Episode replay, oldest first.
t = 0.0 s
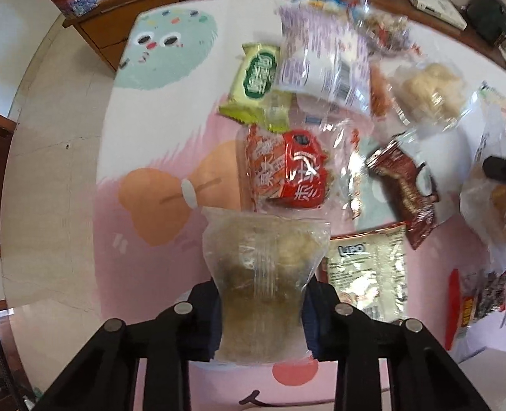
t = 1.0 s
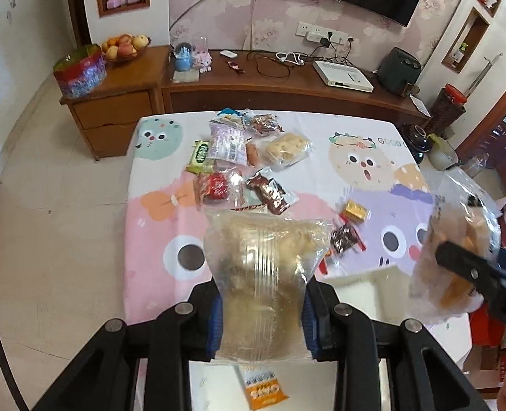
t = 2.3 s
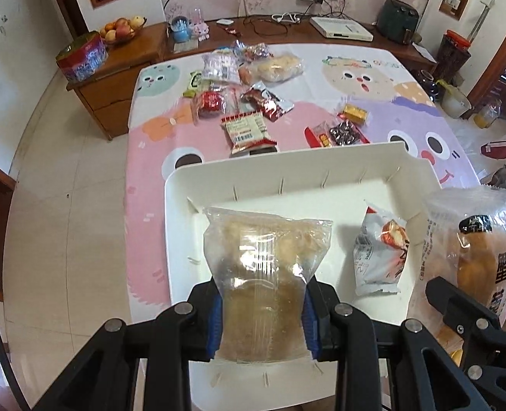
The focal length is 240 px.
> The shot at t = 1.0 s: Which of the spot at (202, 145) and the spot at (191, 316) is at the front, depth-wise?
spot at (191, 316)
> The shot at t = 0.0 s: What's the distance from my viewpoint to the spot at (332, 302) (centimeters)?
8.4
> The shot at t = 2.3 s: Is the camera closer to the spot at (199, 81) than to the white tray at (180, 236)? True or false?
false
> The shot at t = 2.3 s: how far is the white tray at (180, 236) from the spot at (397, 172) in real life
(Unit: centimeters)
29.8
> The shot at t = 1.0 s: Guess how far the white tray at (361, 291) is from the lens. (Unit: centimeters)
33.7
